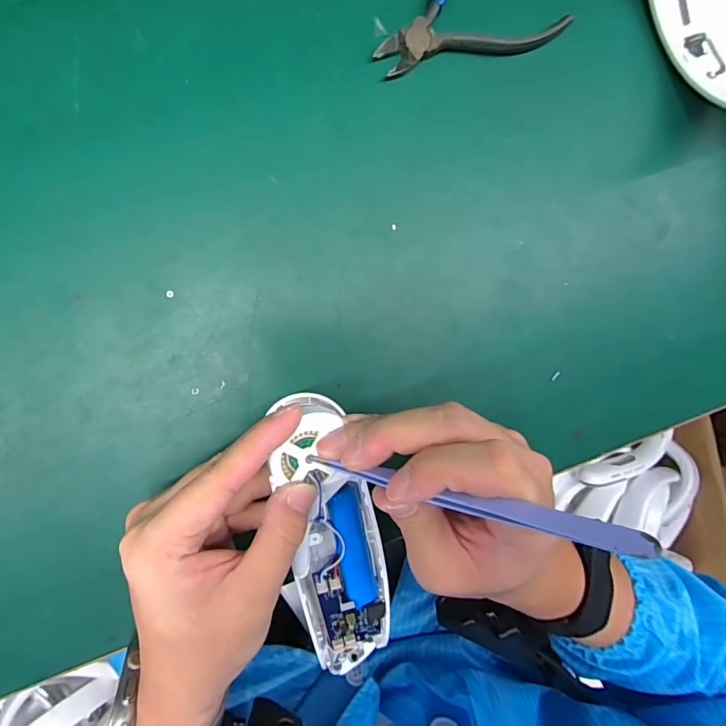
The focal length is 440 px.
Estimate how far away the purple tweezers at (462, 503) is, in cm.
17.0
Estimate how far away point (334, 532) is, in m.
0.230
